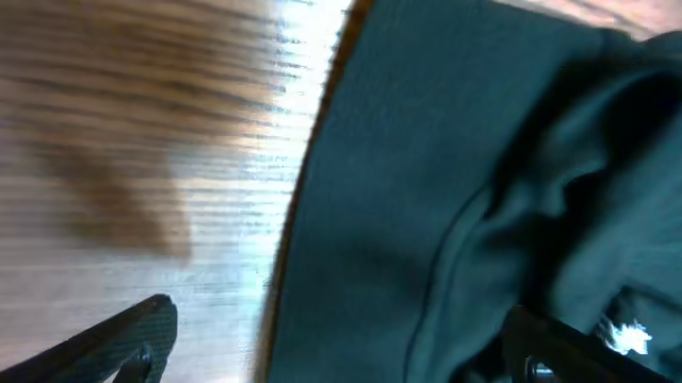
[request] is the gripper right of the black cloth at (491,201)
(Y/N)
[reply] N
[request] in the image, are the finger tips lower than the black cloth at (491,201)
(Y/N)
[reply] Y.
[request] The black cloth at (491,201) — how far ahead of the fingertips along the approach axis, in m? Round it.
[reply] Approximately 0.03 m.
